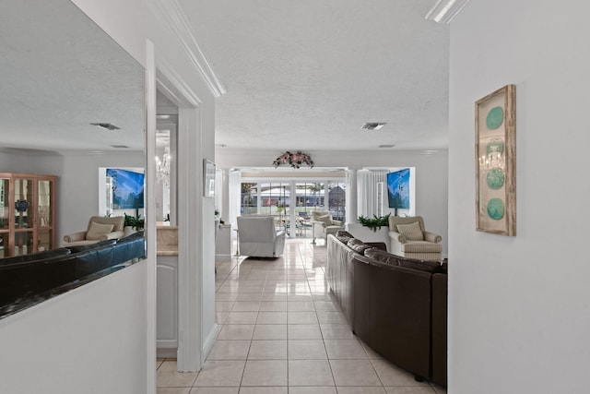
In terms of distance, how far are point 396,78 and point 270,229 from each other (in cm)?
466

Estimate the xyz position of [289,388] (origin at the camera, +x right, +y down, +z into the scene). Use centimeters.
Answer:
(-4, 137, 246)

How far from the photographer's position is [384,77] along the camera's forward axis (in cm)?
310

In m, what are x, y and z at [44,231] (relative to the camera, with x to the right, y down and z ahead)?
(-0.77, 0.10, 1.05)

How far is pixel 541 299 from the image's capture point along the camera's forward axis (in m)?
1.22

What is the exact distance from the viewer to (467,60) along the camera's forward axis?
1733mm

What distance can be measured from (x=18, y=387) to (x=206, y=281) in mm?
2045

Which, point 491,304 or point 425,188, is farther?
point 425,188

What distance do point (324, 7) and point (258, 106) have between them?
2.23 m

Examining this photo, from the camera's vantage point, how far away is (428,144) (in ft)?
23.0

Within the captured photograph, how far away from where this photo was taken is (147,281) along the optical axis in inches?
67.3

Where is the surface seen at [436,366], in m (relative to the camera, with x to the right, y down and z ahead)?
(0.99, 1.19, 2.38)

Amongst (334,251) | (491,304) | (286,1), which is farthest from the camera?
(334,251)

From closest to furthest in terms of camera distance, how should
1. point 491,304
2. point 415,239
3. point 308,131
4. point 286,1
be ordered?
point 491,304 < point 286,1 < point 308,131 < point 415,239

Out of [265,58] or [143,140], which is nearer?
[143,140]

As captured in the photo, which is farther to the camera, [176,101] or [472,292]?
[176,101]

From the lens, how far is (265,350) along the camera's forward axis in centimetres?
305

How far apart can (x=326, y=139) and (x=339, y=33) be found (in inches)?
162

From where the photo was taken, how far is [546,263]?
119 centimetres

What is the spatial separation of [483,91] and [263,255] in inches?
244

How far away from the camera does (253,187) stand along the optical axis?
11031 millimetres

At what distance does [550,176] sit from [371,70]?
2044mm

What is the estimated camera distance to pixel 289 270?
20.9 feet
